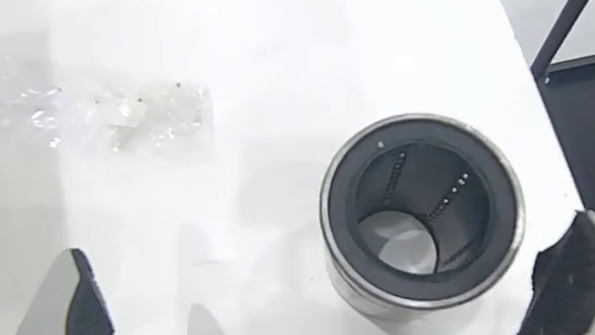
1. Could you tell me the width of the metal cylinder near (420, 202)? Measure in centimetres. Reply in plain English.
Measured across, the metal cylinder near (420, 202) comes to 5.5 cm.
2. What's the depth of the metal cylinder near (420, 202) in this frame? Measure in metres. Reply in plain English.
From the lens, the metal cylinder near (420, 202) is about 0.171 m away.
